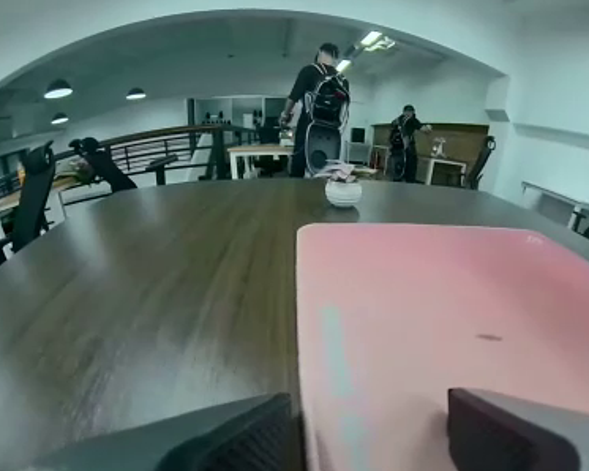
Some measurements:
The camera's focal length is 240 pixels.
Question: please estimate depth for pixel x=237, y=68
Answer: 499.7 cm

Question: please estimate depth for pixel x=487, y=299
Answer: 15.4 cm

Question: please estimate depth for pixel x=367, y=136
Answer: 607.8 cm

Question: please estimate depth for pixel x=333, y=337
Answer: 14.1 cm

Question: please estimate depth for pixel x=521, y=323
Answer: 12.2 cm

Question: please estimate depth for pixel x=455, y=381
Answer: 9.6 cm

